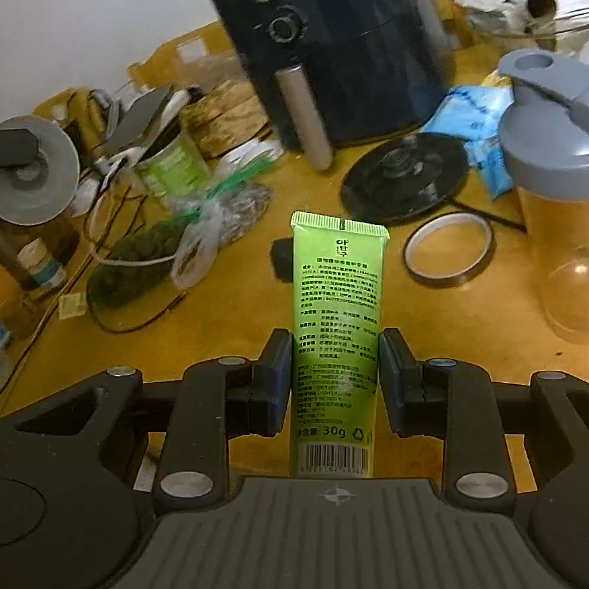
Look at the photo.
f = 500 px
Is the tape roll at <440, 281> the wrong answer to 'which is more to the left in this image, the tape roll at <440, 281> or the grey lid at <577, 136>?'
Options: no | yes
no
Taking error as where the robot ended minus where it should be, in image x increasing rightward: if it should be at the tape roll at <440, 281> but ended at the grey lid at <577, 136>, is the error negative or positive?
Options: positive | negative
positive
In a Cartesian frame with y pointing up over the image, would subtracting the y of the grey lid at <577, 136> from the y of the tape roll at <440, 281> give a negative or positive number?
Options: negative | positive
negative
Would the tape roll at <440, 281> lead if the tape roll at <440, 281> and the grey lid at <577, 136> got reeled in toward the camera together?
Options: yes | no
no
